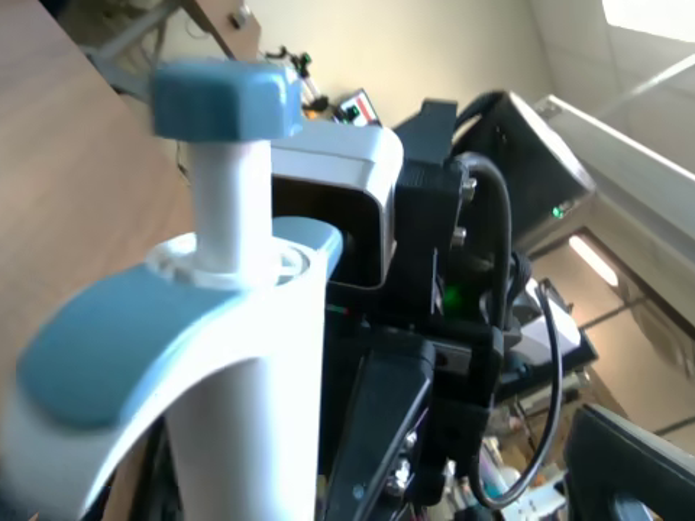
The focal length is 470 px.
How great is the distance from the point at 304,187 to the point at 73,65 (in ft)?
2.476

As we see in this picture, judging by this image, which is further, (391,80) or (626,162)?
(391,80)

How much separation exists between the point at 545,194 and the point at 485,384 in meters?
0.081

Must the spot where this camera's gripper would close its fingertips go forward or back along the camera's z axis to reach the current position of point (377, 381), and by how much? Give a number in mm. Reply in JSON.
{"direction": "forward", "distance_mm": 50}

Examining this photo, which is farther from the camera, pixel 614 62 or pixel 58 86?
pixel 614 62

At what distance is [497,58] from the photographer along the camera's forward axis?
4.036m

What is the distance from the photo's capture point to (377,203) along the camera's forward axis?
4.84 inches

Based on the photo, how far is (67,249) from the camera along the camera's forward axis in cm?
49.5

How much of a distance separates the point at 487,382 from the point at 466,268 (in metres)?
0.059

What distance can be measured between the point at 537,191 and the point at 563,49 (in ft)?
14.100

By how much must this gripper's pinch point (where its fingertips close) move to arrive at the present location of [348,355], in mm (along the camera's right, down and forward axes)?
(3, -4, 61)

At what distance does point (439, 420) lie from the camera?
17.4 cm

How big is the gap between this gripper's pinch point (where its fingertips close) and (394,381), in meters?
0.053

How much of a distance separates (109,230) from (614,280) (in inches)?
179.94

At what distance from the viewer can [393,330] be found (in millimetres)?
164

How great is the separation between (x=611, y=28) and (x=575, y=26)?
365 mm

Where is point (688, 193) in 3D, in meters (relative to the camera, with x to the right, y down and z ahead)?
(2.157, -0.426, 3.027)

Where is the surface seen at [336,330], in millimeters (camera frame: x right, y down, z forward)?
(-4, 24, 162)

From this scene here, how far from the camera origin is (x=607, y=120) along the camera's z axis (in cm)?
394.6

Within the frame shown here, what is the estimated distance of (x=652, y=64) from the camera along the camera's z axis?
3.049m

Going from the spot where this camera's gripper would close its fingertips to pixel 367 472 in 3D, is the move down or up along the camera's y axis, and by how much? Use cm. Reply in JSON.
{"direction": "down", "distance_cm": 2.2}

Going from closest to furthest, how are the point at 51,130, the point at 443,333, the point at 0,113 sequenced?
the point at 443,333
the point at 0,113
the point at 51,130

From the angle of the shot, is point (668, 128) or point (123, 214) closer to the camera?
point (123, 214)

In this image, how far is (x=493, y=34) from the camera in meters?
3.914

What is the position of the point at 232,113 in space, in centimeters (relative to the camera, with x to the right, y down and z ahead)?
(-1.5, -1.9, 6.0)

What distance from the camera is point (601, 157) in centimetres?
371.3

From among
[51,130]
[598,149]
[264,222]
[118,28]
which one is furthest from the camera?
[598,149]
